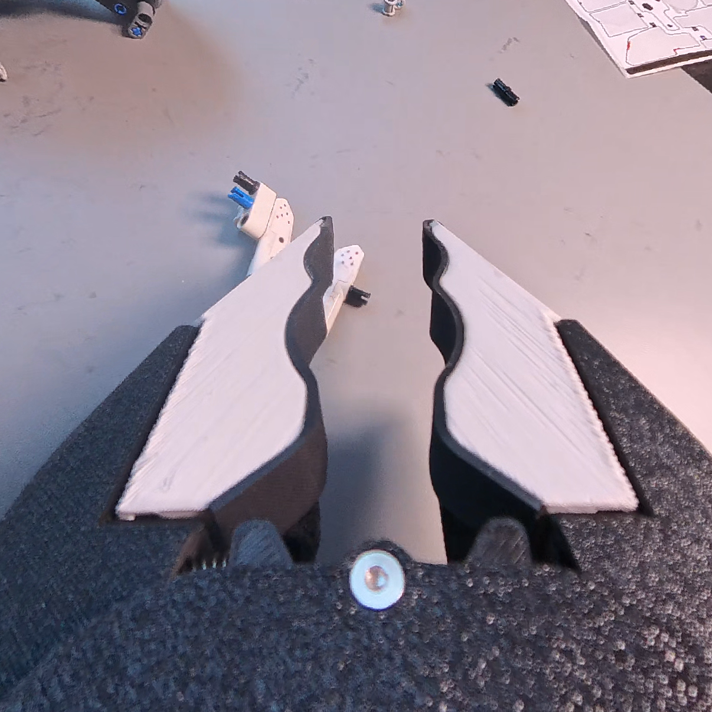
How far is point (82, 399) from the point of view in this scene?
164 millimetres

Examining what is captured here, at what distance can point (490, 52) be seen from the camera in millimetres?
232

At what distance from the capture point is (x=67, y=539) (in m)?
0.066

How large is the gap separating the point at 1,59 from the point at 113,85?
1.91 inches

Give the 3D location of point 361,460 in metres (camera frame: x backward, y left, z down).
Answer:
(-0.167, -0.003, 0.032)

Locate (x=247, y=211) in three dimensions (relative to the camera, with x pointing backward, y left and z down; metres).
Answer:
(-0.174, 0.041, -0.056)

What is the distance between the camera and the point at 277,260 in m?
0.112

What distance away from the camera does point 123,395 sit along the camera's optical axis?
83 millimetres

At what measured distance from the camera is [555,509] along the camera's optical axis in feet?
0.216

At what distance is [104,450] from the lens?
0.247 ft

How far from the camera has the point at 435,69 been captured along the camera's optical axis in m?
0.224

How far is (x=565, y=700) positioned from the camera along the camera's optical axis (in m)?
0.049

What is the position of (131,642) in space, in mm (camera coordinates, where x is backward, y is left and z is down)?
(-54, 22, 27)

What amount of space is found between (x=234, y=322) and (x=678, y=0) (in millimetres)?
354
